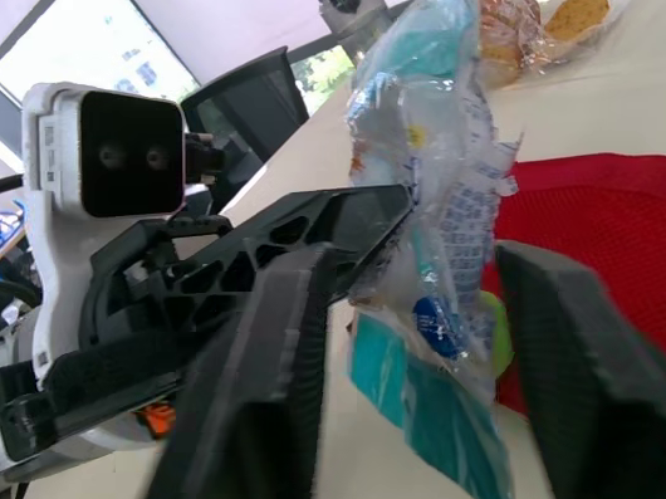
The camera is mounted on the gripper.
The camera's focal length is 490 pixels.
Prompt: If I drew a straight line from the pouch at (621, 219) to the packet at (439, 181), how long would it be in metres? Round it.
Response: 0.22 m.

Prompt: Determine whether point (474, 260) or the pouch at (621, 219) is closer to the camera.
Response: Point (474, 260).

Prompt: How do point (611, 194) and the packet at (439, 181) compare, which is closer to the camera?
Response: The packet at (439, 181).

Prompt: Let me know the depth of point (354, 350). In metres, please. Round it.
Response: 0.14 m.

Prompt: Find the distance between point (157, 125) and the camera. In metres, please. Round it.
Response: 0.17 m.

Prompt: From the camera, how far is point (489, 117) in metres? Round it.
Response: 0.11 m.

